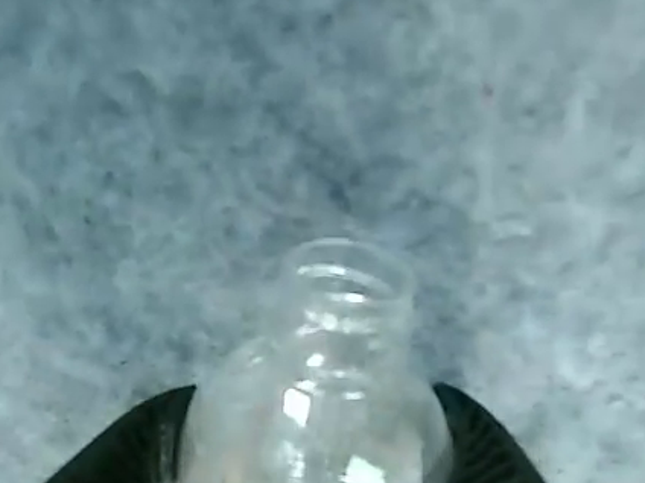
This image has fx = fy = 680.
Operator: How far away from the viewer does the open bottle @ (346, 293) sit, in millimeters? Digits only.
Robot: 107
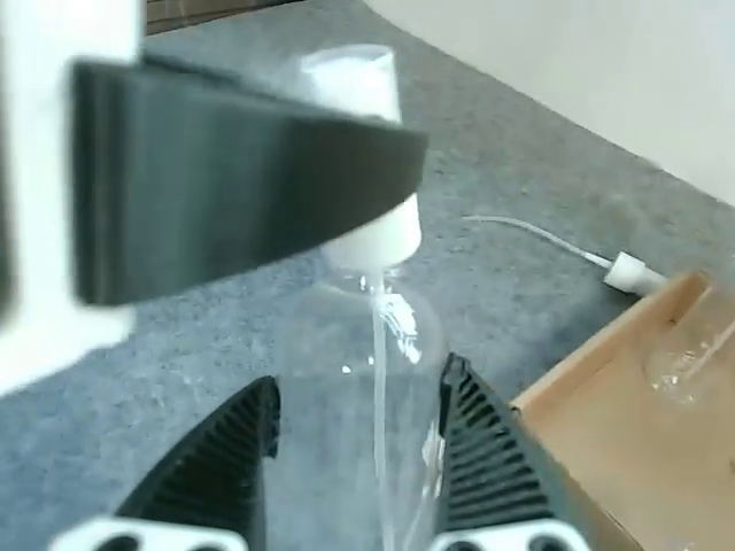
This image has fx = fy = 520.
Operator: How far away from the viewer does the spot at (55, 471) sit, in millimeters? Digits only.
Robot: 261
